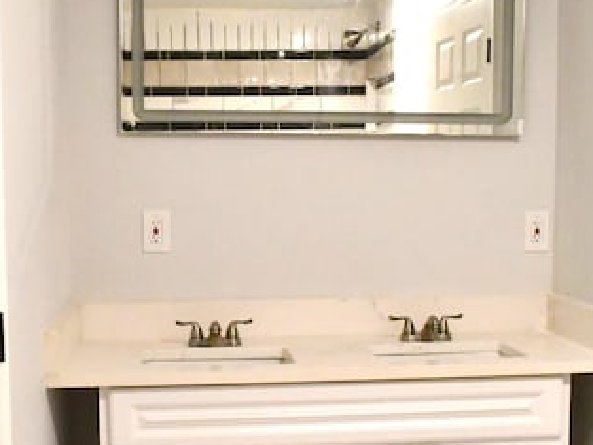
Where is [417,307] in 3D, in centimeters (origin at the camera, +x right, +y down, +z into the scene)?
(38, 27, 254)

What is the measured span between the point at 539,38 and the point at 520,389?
1118 mm

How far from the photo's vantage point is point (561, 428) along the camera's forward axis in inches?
83.4

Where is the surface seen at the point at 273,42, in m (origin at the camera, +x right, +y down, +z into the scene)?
(-0.07, -0.54, 2.47)

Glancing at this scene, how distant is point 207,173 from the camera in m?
2.47

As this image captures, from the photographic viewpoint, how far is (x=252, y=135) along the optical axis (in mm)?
2481

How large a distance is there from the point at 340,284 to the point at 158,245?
573mm

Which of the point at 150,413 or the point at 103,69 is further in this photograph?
the point at 103,69

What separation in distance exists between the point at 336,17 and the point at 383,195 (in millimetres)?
558

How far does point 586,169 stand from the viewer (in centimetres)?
234

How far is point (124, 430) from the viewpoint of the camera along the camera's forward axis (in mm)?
2008

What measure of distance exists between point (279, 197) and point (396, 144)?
1.32ft

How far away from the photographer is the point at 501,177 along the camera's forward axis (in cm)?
256

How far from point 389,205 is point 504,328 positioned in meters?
0.54

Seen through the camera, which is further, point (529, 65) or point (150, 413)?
point (529, 65)

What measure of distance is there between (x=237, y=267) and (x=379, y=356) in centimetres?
52

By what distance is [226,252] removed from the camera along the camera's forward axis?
248cm

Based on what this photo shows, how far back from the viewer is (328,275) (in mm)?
2526

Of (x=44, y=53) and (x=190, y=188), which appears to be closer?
(x=44, y=53)

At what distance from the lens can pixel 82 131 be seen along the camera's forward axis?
7.92 ft

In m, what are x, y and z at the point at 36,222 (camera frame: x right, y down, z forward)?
(-0.60, 0.00, 1.90)
